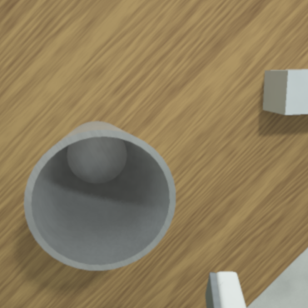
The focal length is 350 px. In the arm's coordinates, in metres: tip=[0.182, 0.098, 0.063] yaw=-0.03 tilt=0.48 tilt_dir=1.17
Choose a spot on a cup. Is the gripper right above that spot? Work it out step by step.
Cup: pixel (99, 198)
Spot straight below the gripper: (90, 176)
Gap right in the image ≈ 0.005 m
Gap up in the image ≈ -0.008 m
Image right, in the arm's axes = (cos(yaw), sin(yaw)) = (cos(-0.03), sin(-0.03)) = (1.000, -0.030)
Image up, in the arm's axes = (-sin(yaw), cos(yaw)) = (0.030, 1.000)
Move = gap right × image right + gap up × image up = 0.005 × (1.000, -0.030) + (-0.008) × (0.030, 1.000) = (0.005, -0.008) m
Goal = tip + move = (0.182, 0.098) + (0.005, -0.008) = (0.187, 0.090) m
Length of the move = √(0.005² + (-0.008)²) = 0.009 m
Lined up (within 0.02 m)? 0.009 < 0.02, so yes
